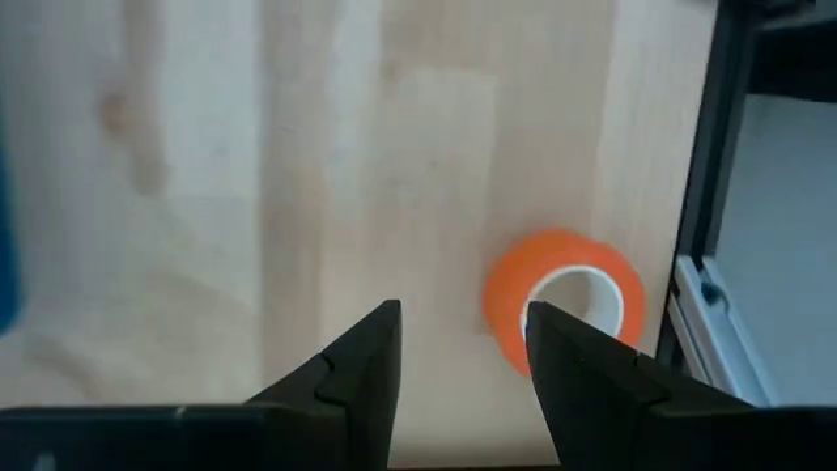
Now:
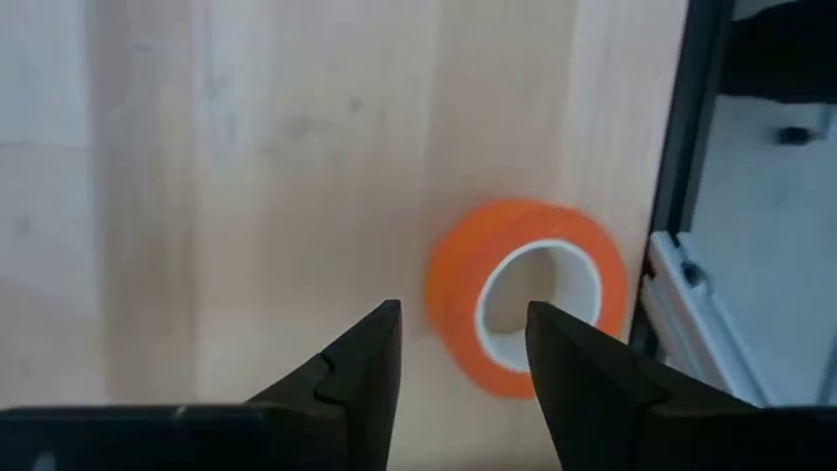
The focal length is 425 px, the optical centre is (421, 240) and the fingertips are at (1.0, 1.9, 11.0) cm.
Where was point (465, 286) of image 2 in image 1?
[514, 298]
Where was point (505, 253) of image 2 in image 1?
[546, 275]
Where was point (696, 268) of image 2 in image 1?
[714, 289]
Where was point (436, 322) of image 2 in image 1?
[490, 325]
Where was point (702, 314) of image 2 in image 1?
[718, 330]
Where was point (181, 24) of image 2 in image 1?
[316, 113]
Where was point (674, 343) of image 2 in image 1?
[694, 355]
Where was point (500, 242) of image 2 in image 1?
[542, 265]
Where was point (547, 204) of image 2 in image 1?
[582, 238]
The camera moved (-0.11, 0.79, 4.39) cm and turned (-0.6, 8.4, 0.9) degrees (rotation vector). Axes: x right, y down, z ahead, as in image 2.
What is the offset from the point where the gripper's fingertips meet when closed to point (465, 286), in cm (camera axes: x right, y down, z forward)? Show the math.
Same point in image 1: (514, 298)
Lens distortion: small
With the camera's turn undone = (514, 298) rotated by (0.6, -8.4, -0.9) degrees = (451, 291)
Shift in x = 451 - 465 = -14 px
Pixels from centre = 451 - 421 = 30 px
Depth = (focal length · move right - pixels from centre · move ahead) / shift = (425 · (-0.11) - 30 · 4.39) / (-14) = (-46.75 - 131.7) / (-14) = -178.45 / (-14) = 12.7 cm
Right of the camera = (x - centre x) · depth / focal length = (465 - 421) · 12.7 / 425 = 1.3 cm
Down from the camera = (y - centre y) · depth / focal length = (286 - 240) · 12.7 / 425 = 1.4 cm
From the fingertips = (right, down, depth) - fingertips = (1.3, 1.4, 12.7) - (1.0, 1.9, 11.0) = (0.3, -0.5, 1.7) cm
If I closed now, would that point be between the fingertips? no
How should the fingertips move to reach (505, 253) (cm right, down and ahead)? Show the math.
Same point in image 1: (546, 275)
Lens distortion: small
With the camera's turn undone = (546, 275) rotated by (0.6, -8.4, -0.9) degrees = (481, 268)
Shift in x = 481 - 505 = -24 px
Pixels from centre = 481 - 421 = 60 px
Depth = (focal length · move right - pixels from centre · move ahead) / shift = (425 · (-0.11) - 60 · 4.39) / (-24) = (-46.75 - 263.4) / (-24) = -310.15 / (-24) = 12.9 cm
Right of the camera = (x - centre x) · depth / focal length = (505 - 421) · 12.9 / 425 = 2.5 cm
Down from the camera = (y - centre y) · depth / focal length = (253 - 240) · 12.9 / 425 = 0.4 cm
From the fingertips = (right, down, depth) - fingertips = (2.5, 0.4, 12.9) - (1.0, 1.9, 11.0) = (1.5, -1.5, 1.9) cm
If I closed now, would that point be between the fingertips? no
